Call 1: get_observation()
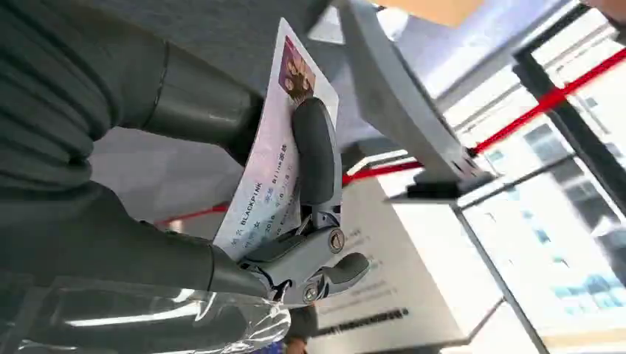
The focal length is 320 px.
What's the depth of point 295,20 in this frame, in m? 1.40m
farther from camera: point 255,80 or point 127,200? Point 127,200
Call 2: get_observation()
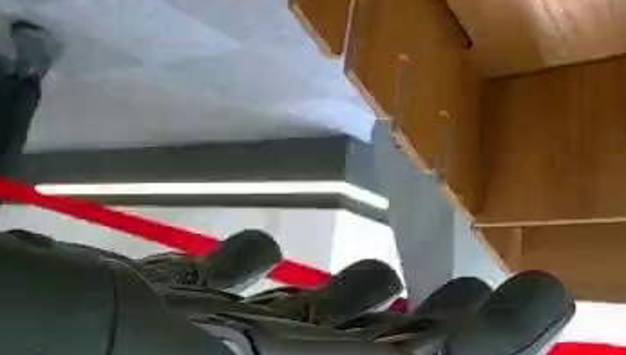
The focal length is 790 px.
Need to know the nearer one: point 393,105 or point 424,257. Point 393,105
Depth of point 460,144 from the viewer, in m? 0.25m
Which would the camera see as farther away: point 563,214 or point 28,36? Point 28,36
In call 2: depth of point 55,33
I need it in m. 2.50m
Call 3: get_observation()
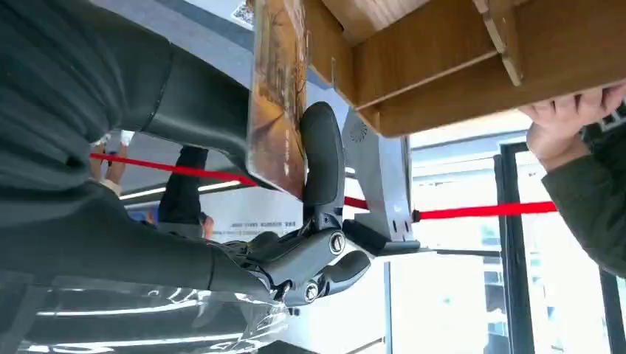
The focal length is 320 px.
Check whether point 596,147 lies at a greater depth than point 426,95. Yes
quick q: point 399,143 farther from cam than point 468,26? Yes
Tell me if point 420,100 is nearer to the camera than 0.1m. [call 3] No
